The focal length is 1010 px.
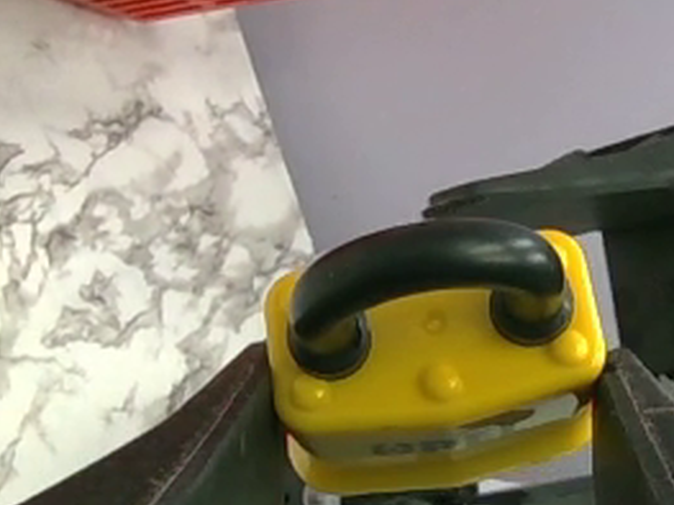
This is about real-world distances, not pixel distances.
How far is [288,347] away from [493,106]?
678mm

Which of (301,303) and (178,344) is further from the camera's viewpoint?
(178,344)

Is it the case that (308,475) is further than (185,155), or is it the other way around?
(185,155)

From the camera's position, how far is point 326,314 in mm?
115

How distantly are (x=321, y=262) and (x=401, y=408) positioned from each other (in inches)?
0.86

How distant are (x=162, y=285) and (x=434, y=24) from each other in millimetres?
308

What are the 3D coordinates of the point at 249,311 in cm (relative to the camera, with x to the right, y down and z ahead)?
(-5.8, 4.1, 71.2)

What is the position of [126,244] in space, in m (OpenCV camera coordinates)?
(-0.119, -0.005, 0.601)

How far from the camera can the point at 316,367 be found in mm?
125

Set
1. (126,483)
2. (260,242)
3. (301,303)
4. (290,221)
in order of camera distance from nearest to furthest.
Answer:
(126,483) → (301,303) → (260,242) → (290,221)

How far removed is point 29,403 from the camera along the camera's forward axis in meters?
0.504

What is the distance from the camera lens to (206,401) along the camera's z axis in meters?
0.122

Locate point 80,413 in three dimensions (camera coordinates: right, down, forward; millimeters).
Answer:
(-128, 82, 533)

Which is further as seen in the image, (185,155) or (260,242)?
(260,242)

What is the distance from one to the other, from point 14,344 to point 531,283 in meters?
0.425

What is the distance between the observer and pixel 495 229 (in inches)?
4.32

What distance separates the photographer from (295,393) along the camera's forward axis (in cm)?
12.6

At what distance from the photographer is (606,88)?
2.452 ft

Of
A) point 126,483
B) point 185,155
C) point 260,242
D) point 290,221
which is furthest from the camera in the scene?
point 290,221

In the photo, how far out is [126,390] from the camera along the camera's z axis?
0.572 m

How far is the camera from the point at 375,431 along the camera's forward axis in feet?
0.411

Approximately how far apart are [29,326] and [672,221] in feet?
1.181

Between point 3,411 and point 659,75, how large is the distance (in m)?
0.507
